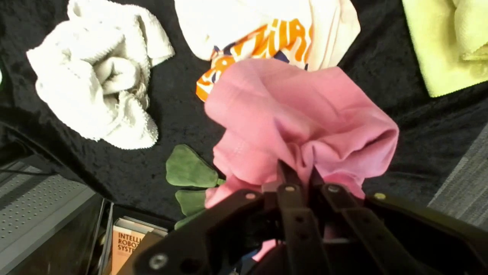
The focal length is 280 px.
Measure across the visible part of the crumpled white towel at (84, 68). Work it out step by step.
Actual size ~ 17.0 cm
Edges: (27, 57), (148, 81)
Size in pixels = sqrt((148 - 27)**2 + (81 - 57)**2) = 123 px
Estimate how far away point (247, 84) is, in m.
0.168
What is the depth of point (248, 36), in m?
0.288
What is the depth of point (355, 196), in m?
0.123
